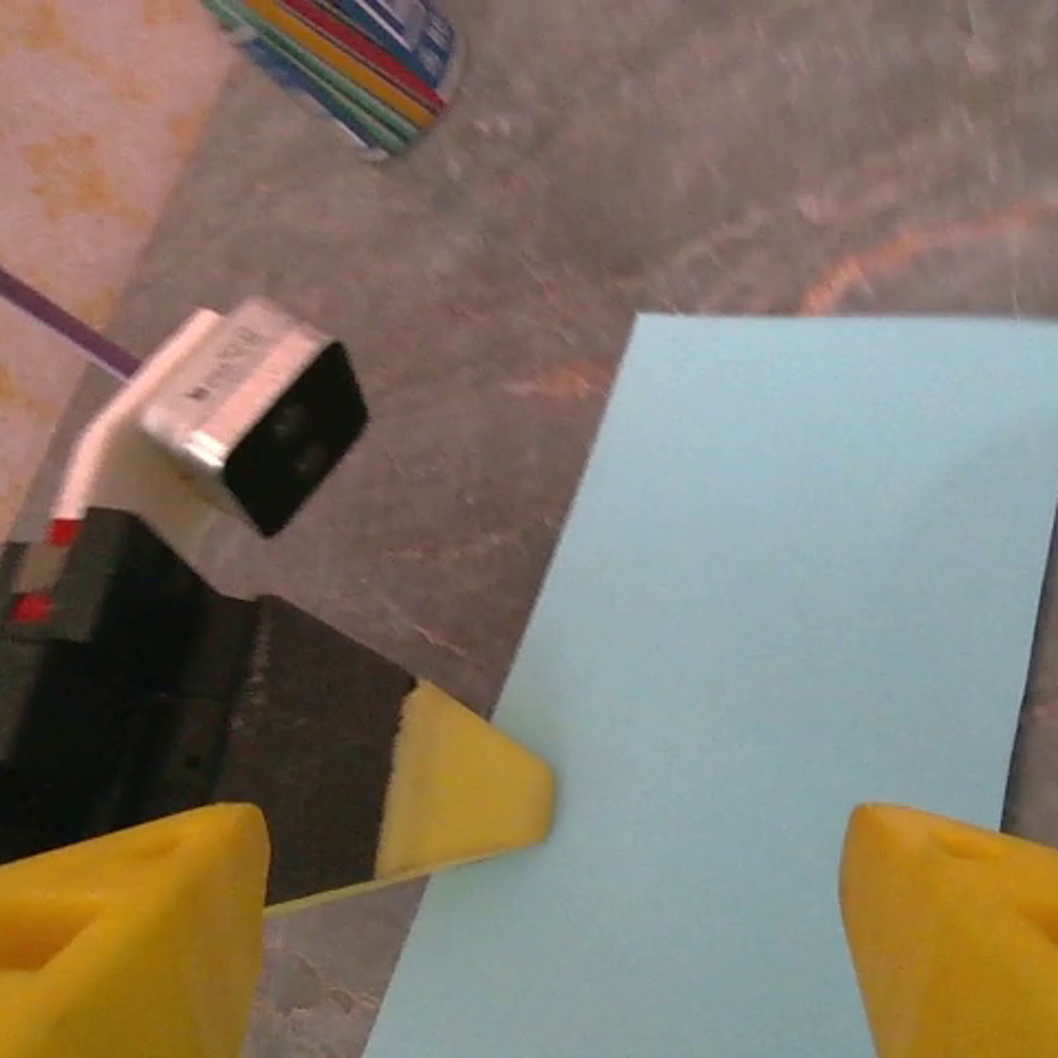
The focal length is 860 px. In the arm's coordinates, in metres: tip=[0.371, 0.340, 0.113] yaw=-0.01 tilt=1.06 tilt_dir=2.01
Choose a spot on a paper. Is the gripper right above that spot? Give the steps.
Paper: pixel (781, 627)
Going straight down, the gripper lands at: (868, 880)
Error right in the picture ≈ -0.011 m
Error up in the picture ≈ 0.052 m
Picture right, in the arm's axes = (cos(yaw), sin(yaw)) = (cos(-0.01), sin(-0.01)) = (1.000, -0.010)
Picture up, in the arm's axes = (-sin(yaw), cos(yaw)) = (0.010, 1.000)
Move = error right × picture right + error up × picture up = -0.011 × (1.000, -0.010) + 0.052 × (0.010, 1.000) = (-0.010, 0.052) m
New position = tip + move = (0.371, 0.340) + (-0.010, 0.052) = (0.361, 0.392) m
Distance to move = √((-0.010)² + 0.052²) = 0.053 m
Lined up (within 0.02 m)? 0.053 ≥ 0.02, so no
